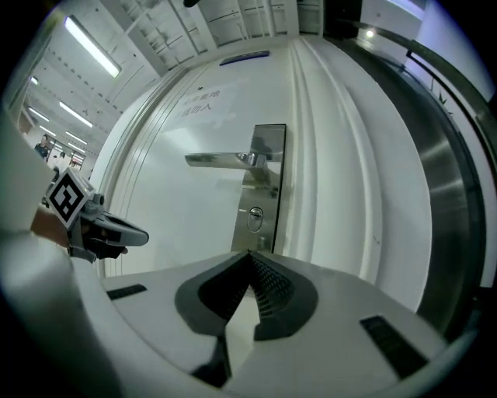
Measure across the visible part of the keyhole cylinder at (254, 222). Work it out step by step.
Physical size ≈ 4.1 cm
Endpoints: (253, 232), (256, 207)
Size in pixels = √((256 − 253)² + (232 − 207)²) = 25 px
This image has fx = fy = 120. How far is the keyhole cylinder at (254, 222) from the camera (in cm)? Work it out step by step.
Depth = focal length × physical size / size in pixels = 120 × 4.1 / 25 = 19.7 cm
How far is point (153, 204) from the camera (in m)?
0.275
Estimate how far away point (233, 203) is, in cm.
21.7
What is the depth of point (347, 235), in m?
0.118
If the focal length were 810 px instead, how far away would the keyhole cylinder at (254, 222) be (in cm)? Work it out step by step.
Depth = focal length × physical size / size in pixels = 810 × 4.1 / 25 = 132.8 cm
